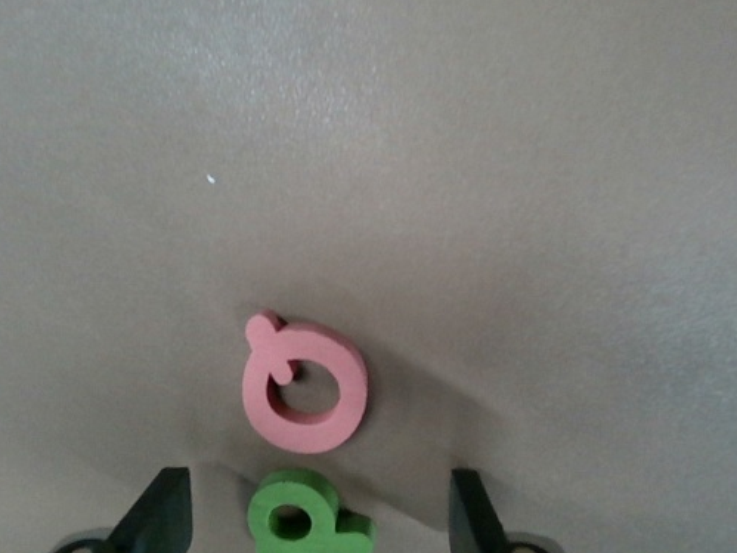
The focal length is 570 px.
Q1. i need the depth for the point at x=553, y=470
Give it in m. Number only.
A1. 0.149

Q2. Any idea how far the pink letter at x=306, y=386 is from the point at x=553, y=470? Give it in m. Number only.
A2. 0.069

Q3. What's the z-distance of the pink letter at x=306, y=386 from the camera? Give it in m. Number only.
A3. 0.152

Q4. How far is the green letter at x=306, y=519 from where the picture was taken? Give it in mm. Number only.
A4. 157

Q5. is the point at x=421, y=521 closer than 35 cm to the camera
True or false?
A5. True.

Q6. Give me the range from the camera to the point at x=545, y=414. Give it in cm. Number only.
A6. 14.7

